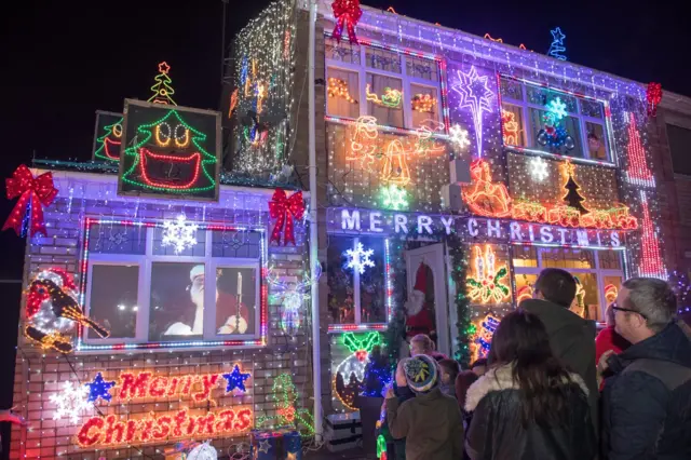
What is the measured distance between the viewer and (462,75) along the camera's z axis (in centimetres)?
1133

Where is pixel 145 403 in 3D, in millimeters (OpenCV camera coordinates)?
(-3045, 2634, 7453)

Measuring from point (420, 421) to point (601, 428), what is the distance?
1.56m

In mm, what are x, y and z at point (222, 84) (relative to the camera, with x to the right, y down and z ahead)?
(-3460, -4101, 13844)

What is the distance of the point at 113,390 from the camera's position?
728 cm

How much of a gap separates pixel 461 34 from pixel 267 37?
450cm

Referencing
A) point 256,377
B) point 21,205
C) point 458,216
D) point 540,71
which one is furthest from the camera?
point 540,71

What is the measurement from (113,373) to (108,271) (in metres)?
1.55

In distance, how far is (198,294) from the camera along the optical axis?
8.22 m

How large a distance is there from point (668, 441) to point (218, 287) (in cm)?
709

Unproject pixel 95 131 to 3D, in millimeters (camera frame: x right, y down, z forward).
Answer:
(-5289, -2091, 10375)

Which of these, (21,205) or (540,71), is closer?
(21,205)

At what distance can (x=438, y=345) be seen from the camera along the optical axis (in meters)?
10.5

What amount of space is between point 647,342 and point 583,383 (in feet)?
1.35

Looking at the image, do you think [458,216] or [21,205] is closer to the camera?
[21,205]

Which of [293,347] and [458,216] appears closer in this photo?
[293,347]

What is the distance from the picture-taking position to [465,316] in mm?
10266

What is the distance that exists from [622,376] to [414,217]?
24.5 feet

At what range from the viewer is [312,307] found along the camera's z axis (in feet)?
28.5

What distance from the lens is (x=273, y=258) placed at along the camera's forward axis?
873 cm

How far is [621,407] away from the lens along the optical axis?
2.52 m

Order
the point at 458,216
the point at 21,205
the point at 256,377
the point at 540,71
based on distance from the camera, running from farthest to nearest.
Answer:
the point at 540,71 → the point at 458,216 → the point at 256,377 → the point at 21,205

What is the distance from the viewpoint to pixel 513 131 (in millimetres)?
12008
